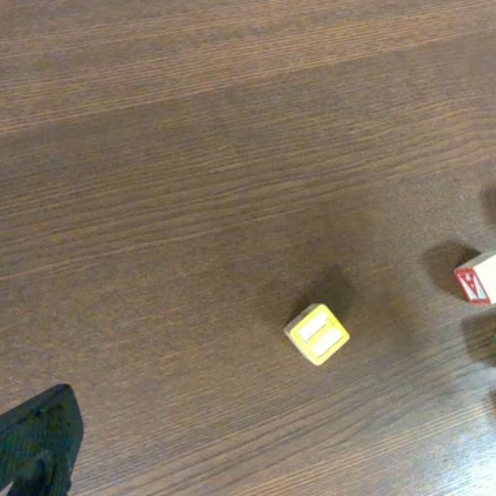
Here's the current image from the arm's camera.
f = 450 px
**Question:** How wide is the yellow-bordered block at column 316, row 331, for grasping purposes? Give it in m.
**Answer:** Roughly 0.031 m.

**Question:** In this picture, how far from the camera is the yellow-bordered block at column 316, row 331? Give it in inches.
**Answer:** Roughly 11.5 in from the viewpoint.

